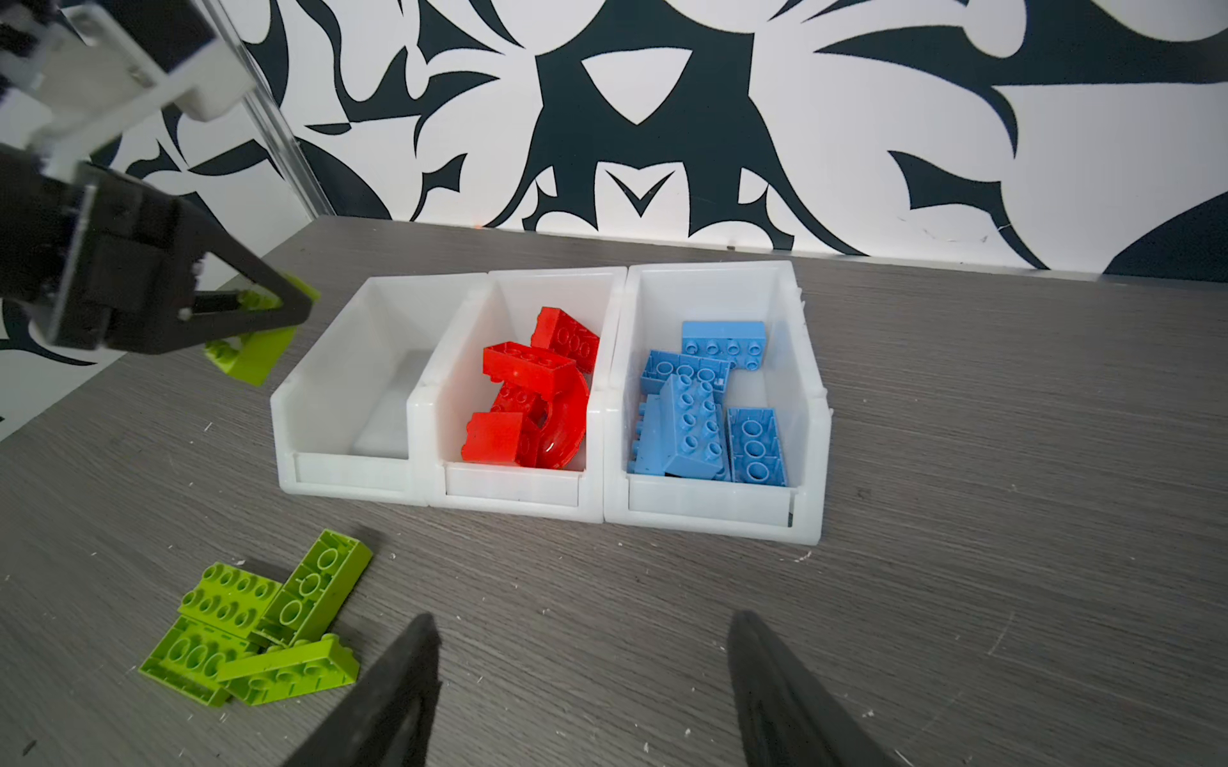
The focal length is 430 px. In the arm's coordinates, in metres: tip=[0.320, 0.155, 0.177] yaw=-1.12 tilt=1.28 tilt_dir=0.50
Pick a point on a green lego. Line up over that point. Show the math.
Green lego: at (256, 352)
Going straight down, the gripper lands at: (646, 758)
Error right in the picture ≈ -0.200 m
Error up in the picture ≈ 0.165 m
Picture right, in the arm's axes = (cos(yaw), sin(yaw)) = (cos(-1.12), sin(-1.12)) = (0.436, -0.900)
Picture up, in the arm's axes = (-sin(yaw), cos(yaw)) = (0.900, 0.436)
Move = error right × picture right + error up × picture up = -0.200 × (0.436, -0.900) + 0.165 × (0.900, 0.436) = (0.061, 0.252) m
Goal = tip + move = (0.320, 0.155) + (0.061, 0.252) = (0.381, 0.407) m
Distance to move = √(0.061² + 0.252²) = 0.259 m
Lined up before the move (within 0.02 m)? 0.259 ≥ 0.02, so no
